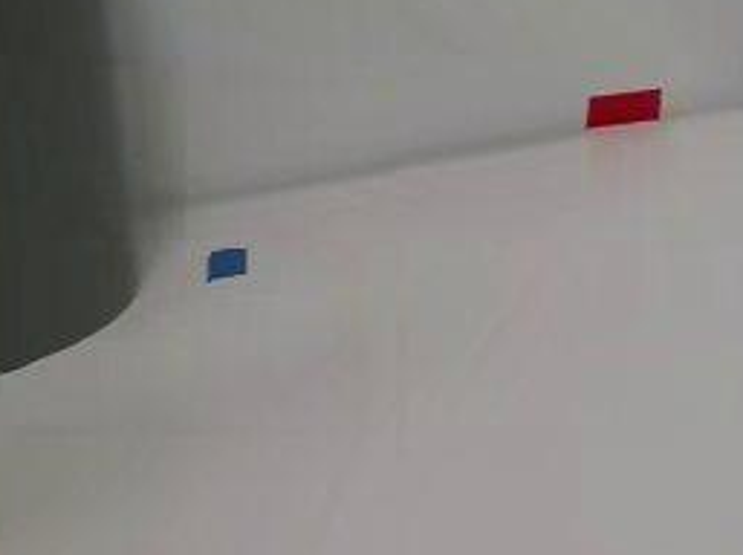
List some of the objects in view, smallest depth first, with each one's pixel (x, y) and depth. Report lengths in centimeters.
blue tape piece: [224, 264], 54.0 cm
red tape piece: [617, 108], 66.2 cm

